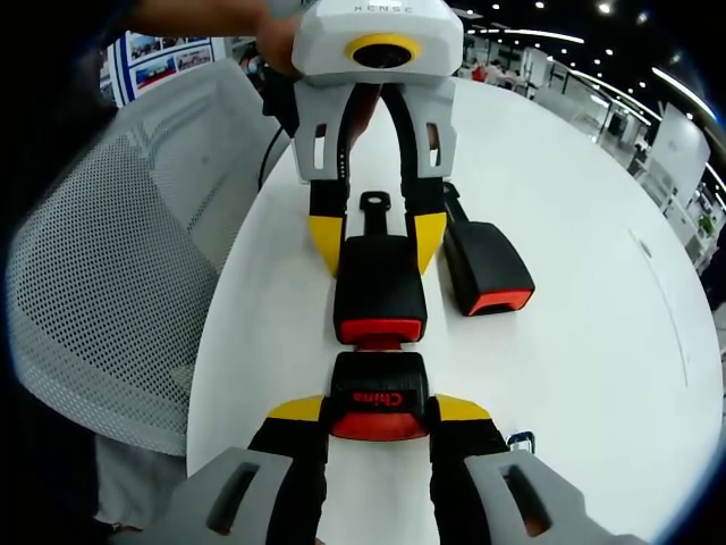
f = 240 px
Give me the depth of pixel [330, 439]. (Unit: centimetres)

11.6

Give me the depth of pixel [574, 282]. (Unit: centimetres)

17.6

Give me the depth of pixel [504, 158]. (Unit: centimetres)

31.2

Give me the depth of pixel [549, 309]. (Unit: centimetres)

16.1

